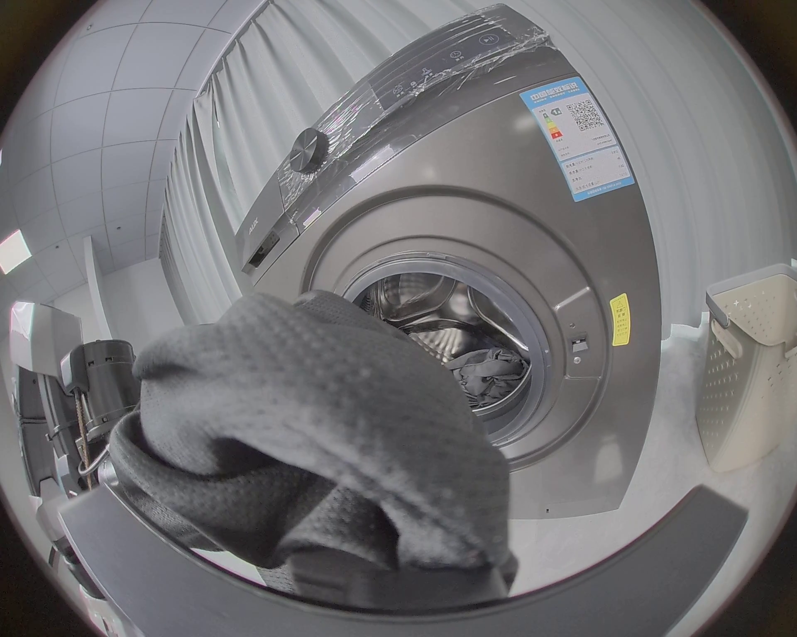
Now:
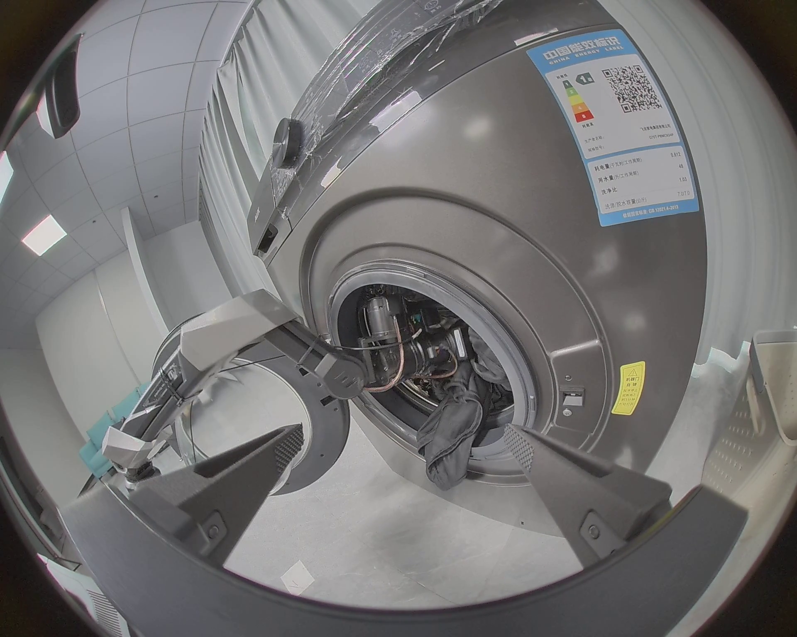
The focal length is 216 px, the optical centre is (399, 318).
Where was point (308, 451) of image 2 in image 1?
hidden
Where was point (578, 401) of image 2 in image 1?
[583, 346]
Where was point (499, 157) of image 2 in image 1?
[504, 163]
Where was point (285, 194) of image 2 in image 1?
[299, 198]
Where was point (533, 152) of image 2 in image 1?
[526, 159]
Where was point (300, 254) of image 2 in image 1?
[305, 259]
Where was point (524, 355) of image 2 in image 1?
[534, 314]
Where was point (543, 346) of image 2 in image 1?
[547, 303]
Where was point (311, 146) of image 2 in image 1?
[340, 151]
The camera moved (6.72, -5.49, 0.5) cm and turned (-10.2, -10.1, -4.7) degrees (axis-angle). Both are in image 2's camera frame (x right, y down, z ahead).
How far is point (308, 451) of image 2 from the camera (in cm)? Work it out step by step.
Match in image 1: hidden, so can't triangulate
Depth: about 39.4 cm
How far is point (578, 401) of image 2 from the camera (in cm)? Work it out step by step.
Match in image 1: (583, 346)
Lens distortion: too large to triangulate
Depth: about 14.4 cm
